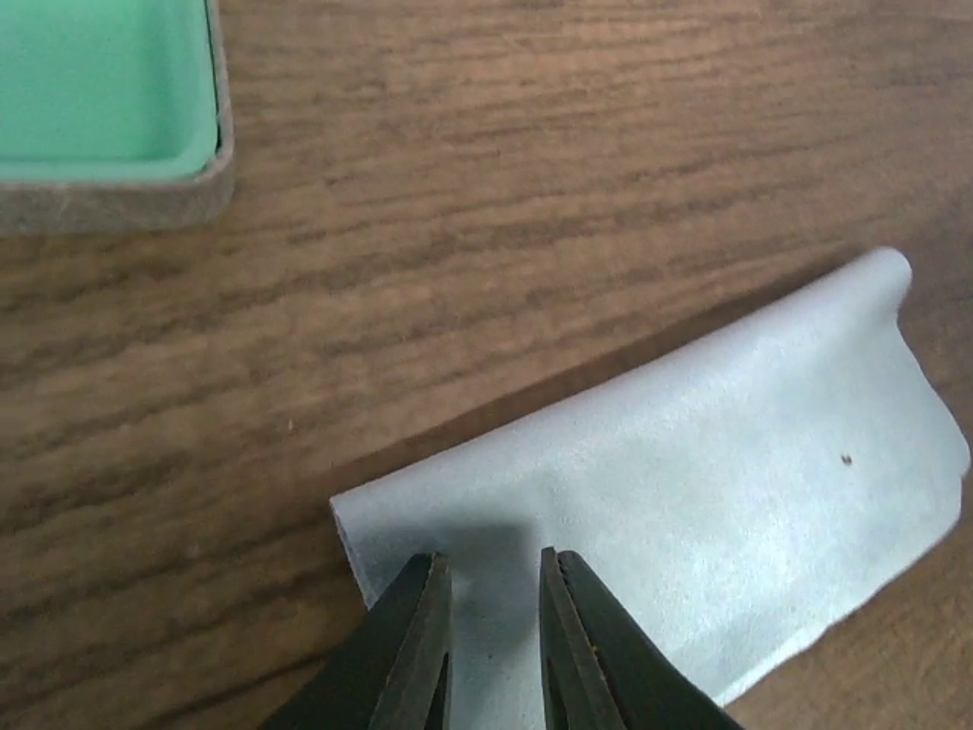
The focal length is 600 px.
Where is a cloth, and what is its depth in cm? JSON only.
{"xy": [748, 482], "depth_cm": 12.1}
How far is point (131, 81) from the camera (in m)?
0.097
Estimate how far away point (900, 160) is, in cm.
16.4
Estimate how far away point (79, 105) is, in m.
0.094
